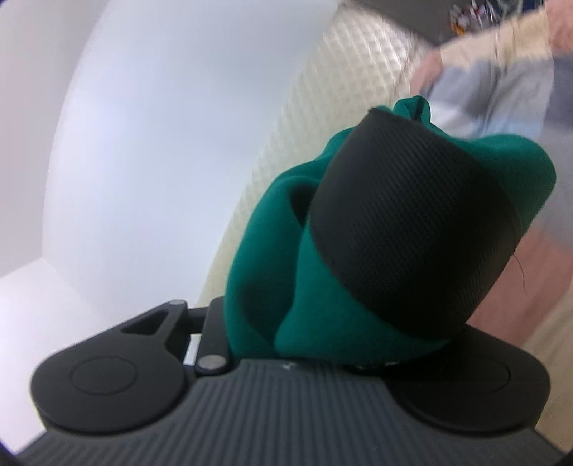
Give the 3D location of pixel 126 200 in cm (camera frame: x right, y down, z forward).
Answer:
(-95.4, -12.7, 132.9)

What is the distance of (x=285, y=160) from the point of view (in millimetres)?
1077

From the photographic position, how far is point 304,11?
0.964 meters

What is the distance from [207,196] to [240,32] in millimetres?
840

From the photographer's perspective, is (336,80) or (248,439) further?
(336,80)

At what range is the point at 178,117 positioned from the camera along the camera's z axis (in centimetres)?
118.1

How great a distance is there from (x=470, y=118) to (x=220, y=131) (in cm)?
103.7

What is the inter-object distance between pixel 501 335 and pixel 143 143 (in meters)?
1.566

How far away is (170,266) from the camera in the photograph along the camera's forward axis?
138.3 centimetres

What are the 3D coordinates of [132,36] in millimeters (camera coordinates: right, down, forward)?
(-925, -1078, 1054)

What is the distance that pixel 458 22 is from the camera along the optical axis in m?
0.770

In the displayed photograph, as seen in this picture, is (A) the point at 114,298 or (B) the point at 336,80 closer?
(B) the point at 336,80

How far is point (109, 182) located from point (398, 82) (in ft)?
5.261

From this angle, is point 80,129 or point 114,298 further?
point 114,298

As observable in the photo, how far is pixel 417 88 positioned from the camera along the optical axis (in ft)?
2.255

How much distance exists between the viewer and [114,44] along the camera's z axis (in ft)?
3.481

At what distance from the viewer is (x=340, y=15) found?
34.73 inches

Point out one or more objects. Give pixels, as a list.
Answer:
- garment (261, 272)
